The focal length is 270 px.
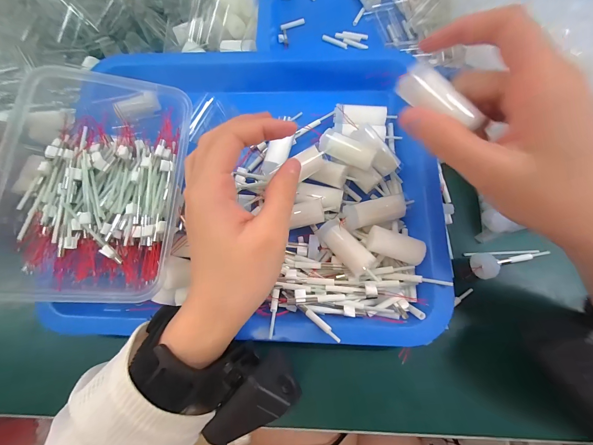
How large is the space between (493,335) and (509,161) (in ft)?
0.50

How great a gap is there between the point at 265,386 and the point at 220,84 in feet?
0.89

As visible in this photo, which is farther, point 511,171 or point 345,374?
point 345,374

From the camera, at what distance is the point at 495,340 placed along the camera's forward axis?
8.31 inches

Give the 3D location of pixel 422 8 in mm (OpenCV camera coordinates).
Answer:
(146, -248, 309)

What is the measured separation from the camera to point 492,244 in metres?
0.23

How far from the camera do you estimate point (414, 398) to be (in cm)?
20.5

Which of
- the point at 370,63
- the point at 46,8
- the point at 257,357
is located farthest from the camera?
the point at 46,8

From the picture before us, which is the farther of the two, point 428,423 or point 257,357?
point 428,423

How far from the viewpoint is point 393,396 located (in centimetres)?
20.7

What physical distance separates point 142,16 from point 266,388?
0.48m

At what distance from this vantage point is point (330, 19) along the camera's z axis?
0.33 m

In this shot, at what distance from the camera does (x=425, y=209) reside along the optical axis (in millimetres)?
214

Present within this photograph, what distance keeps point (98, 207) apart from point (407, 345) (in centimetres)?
25.1

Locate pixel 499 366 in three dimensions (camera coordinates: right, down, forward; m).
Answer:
(0.155, 0.110, 0.204)

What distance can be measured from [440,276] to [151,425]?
0.20 metres

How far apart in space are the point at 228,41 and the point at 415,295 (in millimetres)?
344

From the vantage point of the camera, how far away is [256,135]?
161 mm

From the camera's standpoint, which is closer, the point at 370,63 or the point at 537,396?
the point at 537,396

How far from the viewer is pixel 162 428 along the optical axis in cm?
14.2

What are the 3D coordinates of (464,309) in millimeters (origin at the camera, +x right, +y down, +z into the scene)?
(141, 72, 223)

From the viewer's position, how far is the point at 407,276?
20.7 cm

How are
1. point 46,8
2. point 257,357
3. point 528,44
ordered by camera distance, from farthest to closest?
point 46,8 → point 257,357 → point 528,44
